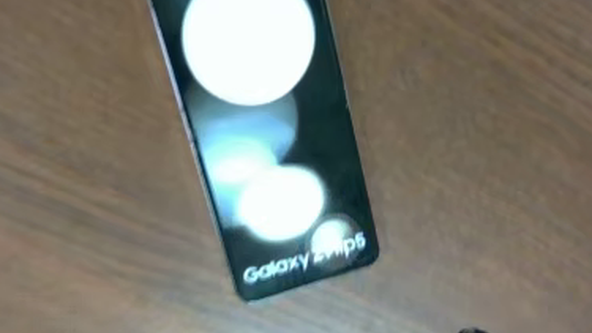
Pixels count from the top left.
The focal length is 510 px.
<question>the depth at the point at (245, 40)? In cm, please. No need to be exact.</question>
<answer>23 cm</answer>
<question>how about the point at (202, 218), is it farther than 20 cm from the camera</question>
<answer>yes</answer>
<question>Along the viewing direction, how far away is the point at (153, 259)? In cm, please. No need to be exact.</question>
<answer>24 cm</answer>
